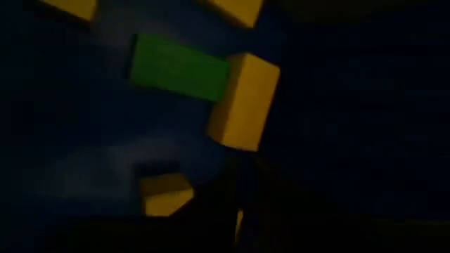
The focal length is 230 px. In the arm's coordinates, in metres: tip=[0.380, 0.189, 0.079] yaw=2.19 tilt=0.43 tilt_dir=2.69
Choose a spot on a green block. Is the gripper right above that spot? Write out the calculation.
Green block: at (174, 69)
Going straight down, the gripper lands at: (210, 144)
Gap right in the image ≈ -0.026 m
Gap up in the image ≈ 0.049 m
Image right, in the arm's axes = (cos(yaw), sin(yaw)) = (cos(2.19), sin(2.19)) = (-0.580, 0.814)
Image up, in the arm's axes = (-sin(yaw), cos(yaw)) = (-0.814, -0.580)
Move = gap right × image right + gap up × image up = -0.026 × (-0.580, 0.814) + 0.049 × (-0.814, -0.580) = (-0.025, -0.050) m
New position = tip + move = (0.380, 0.189) + (-0.025, -0.050) = (0.355, 0.139) m
Distance to move = √((-0.025)² + (-0.050)²) = 0.056 m
Lined up (within 0.02 m)? 0.056 ≥ 0.02, so no
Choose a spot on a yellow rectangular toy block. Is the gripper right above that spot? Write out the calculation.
Yellow rectangular toy block: at (240, 112)
Going straight down, the gripper lands at: (210, 144)
Gap right in the image ≈ 0.013 m
Gap up in the image ≈ 0.024 m
Image right, in the arm's axes = (cos(yaw), sin(yaw)) = (cos(2.19), sin(2.19)) = (-0.580, 0.814)
Image up, in the arm's axes = (-sin(yaw), cos(yaw)) = (-0.814, -0.580)
Move = gap right × image right + gap up × image up = 0.013 × (-0.580, 0.814) + 0.024 × (-0.814, -0.580) = (-0.027, -0.003) m
New position = tip + move = (0.380, 0.189) + (-0.027, -0.003) = (0.353, 0.186) m
Distance to move = √((-0.027)² + (-0.003)²) = 0.027 m
Lined up (within 0.02 m)? 0.027 ≥ 0.02, so no
